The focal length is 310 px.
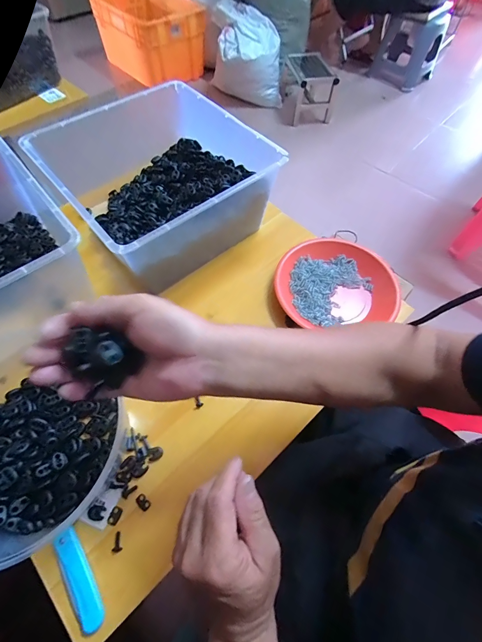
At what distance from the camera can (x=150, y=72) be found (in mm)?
1727

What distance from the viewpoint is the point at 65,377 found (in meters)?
0.255

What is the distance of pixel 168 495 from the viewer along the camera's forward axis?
37.5 centimetres

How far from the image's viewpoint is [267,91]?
1626mm

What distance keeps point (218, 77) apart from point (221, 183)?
1710mm

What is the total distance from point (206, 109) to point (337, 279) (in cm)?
37.5

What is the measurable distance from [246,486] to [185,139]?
2.034ft

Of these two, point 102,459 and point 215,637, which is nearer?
point 215,637

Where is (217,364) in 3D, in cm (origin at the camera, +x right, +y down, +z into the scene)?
(-1.8, 3.3, 23.6)

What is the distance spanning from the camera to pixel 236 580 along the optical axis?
0.756 feet

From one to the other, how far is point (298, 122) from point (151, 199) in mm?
1395

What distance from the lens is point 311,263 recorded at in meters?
0.528

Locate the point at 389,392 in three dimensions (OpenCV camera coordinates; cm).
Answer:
(14.1, 6.8, 29.5)

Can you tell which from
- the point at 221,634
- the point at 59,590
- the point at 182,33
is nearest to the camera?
the point at 221,634

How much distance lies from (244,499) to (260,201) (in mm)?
435

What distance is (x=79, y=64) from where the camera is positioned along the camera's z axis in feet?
5.586

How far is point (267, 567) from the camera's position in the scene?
0.802ft

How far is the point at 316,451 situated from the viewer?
0.457 metres

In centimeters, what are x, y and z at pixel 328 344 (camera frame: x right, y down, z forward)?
(7.8, 2.1, 27.6)

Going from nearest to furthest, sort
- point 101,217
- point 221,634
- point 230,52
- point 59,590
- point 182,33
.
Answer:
point 221,634 < point 59,590 < point 101,217 < point 230,52 < point 182,33

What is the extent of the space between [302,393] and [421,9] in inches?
95.53

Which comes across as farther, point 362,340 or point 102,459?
point 102,459

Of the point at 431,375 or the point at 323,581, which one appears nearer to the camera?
the point at 431,375
